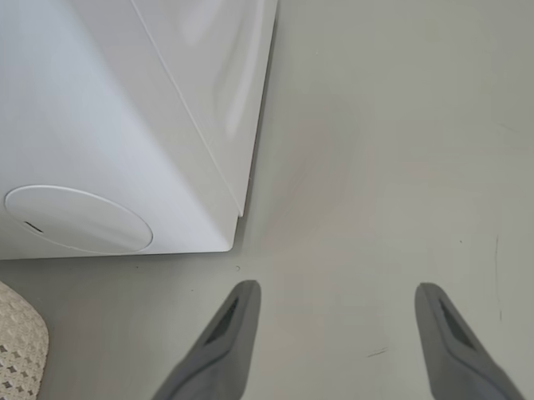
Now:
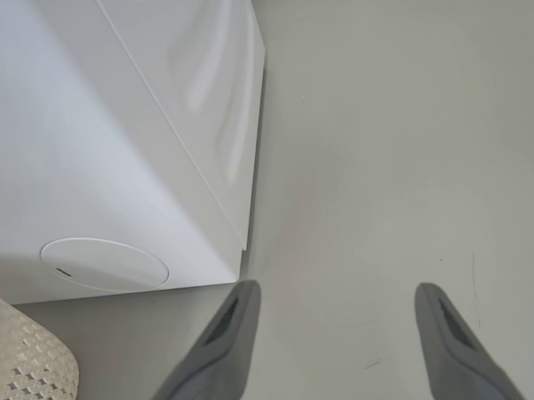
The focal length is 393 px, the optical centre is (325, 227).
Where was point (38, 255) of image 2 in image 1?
[3, 204]
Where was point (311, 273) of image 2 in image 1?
[313, 248]
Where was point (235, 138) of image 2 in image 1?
[238, 89]
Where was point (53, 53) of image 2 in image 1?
out of view
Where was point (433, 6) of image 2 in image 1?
out of view
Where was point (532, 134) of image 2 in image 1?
out of view
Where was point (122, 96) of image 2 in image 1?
[98, 4]
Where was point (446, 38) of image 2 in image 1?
[479, 1]
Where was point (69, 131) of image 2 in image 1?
[28, 43]
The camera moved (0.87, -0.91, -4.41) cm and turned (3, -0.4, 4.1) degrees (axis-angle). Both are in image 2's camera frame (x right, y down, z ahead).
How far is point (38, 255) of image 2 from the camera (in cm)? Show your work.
Match in image 1: (3, 204)
Lens distortion: too large to triangulate
Estimated depth ~ 32.7 cm
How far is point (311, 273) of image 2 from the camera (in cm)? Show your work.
Match in image 1: (313, 248)
Lens distortion: small
With the camera's turn undone = (313, 248) rotated by (-3, 0.4, -4.1) degrees = (318, 269)
Disparity in x = 318 - 311 = 7 px, too small to triangulate
Estimated depth ~ 39.5 cm
